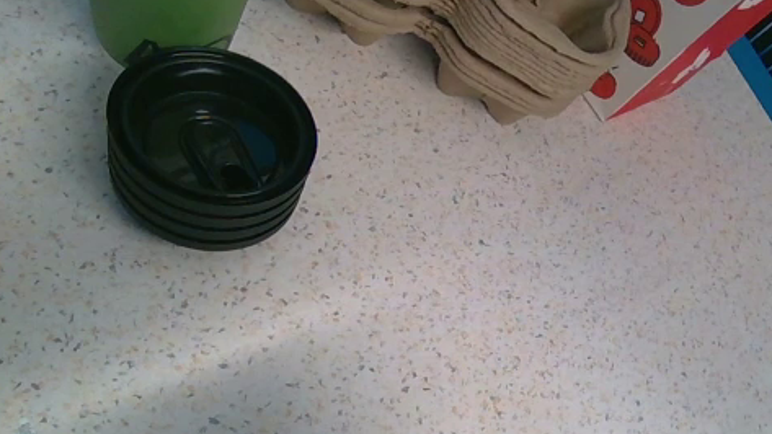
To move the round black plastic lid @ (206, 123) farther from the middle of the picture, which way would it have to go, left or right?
left
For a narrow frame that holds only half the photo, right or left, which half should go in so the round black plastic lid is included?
left
